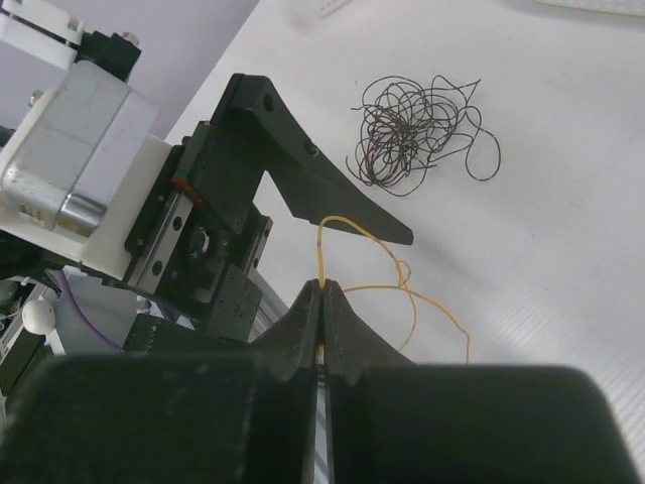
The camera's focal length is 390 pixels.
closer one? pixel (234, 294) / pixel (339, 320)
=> Pixel (339, 320)
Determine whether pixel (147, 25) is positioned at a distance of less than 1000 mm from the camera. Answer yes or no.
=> Yes
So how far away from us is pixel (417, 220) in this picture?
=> 418 mm
